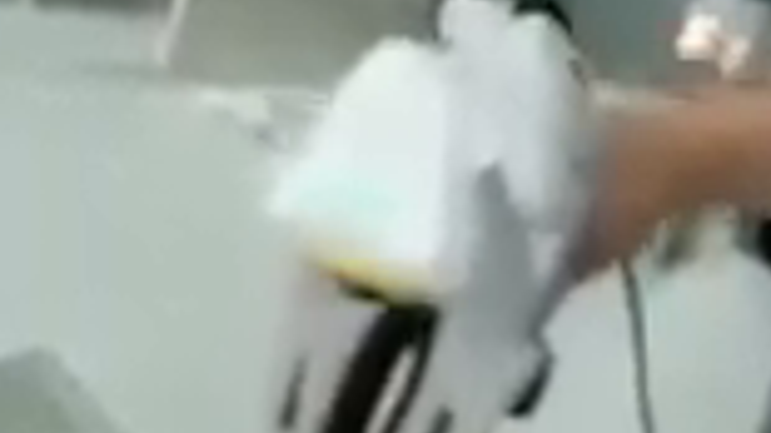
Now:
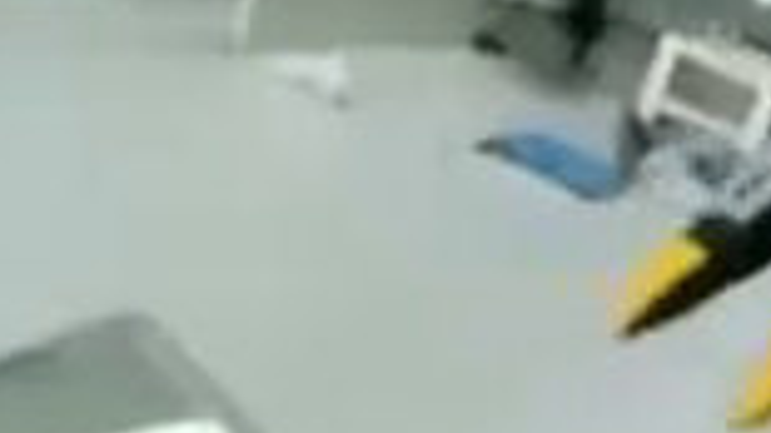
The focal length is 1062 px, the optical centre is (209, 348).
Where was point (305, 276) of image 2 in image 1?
[214, 315]
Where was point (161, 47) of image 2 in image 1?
[80, 70]
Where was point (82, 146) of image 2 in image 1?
out of view
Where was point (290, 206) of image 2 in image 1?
[202, 242]
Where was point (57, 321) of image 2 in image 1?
out of view
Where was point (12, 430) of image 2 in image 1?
out of view
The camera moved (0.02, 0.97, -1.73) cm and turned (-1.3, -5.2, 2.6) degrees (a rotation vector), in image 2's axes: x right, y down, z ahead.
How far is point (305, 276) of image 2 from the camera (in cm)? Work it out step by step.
Match in image 1: (214, 315)
Lens distortion: small
Corrected for the turn = (214, 315) rotated by (1.3, 5.2, -2.6) degrees = (309, 288)
Parallax in y = 288 - 276 = 12 px
Pixels from centre = 288 - 348 = -60 px
Depth = (focal length × move down - pixels from centre × move ahead) / parallax = (1062 × 0.97 - (-60) × (-1.73)) / 12 = (1030.14 - 103.8) / 12 = 926.34 / 12 = 77.2 cm
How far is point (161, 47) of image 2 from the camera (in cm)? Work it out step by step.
Match in image 1: (80, 70)
Lens distortion: too large to triangulate
Depth ≈ 131.1 cm
